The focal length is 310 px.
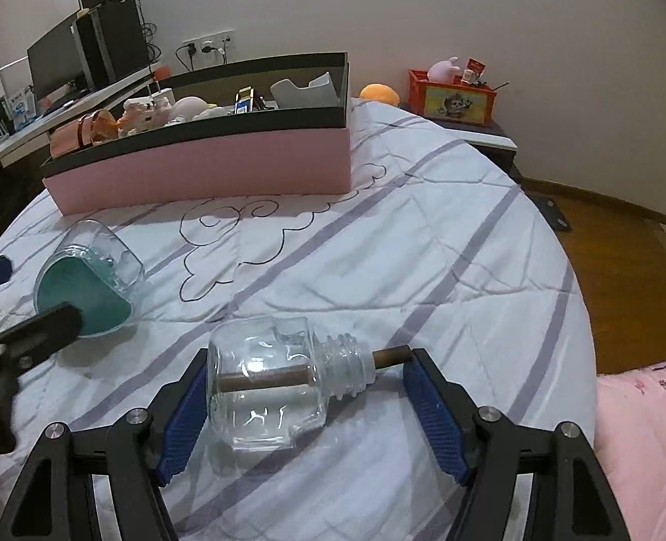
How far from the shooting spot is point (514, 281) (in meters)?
0.14

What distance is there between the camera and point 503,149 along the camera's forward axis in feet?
3.06

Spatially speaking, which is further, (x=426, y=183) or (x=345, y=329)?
(x=426, y=183)

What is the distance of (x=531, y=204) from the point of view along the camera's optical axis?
186 millimetres

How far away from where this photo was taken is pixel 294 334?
0.346ft

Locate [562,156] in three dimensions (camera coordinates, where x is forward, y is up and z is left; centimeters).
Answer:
(124.1, 61.0, -124.4)

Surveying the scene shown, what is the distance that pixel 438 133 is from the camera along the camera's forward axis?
9.91 inches

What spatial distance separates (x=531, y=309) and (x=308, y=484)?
0.12m

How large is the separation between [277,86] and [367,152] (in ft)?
0.28

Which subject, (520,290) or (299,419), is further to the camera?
(520,290)

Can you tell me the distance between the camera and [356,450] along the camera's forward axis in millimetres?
92

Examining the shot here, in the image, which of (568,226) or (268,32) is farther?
(568,226)

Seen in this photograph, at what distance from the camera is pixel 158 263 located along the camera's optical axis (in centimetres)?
15.9

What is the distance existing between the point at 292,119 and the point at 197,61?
4.419ft

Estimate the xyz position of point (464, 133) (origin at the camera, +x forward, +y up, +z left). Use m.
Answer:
(0.964, 0.490, -0.478)

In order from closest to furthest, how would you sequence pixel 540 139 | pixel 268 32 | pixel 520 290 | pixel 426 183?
pixel 520 290 < pixel 426 183 < pixel 268 32 < pixel 540 139

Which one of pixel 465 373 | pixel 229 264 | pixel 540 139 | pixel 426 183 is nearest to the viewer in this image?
pixel 465 373

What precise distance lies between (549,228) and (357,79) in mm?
1240

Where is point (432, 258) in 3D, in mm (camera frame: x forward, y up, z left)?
(150, 6, -50)

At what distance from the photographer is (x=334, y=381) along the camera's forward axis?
0.326 ft

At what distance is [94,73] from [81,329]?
1.32 meters

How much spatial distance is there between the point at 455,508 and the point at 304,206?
17.1cm

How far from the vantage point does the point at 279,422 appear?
94mm
